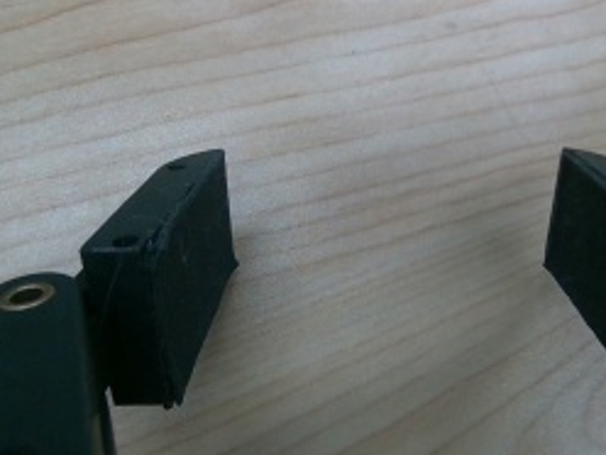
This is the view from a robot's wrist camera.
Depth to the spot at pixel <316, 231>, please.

10.9 centimetres.

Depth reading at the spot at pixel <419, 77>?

12.4 centimetres.

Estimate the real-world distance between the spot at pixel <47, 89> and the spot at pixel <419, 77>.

8.4 centimetres.

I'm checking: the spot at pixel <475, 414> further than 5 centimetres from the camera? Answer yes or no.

Yes.

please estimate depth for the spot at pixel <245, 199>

11.2 centimetres.

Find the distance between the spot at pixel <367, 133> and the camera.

11.8 centimetres.

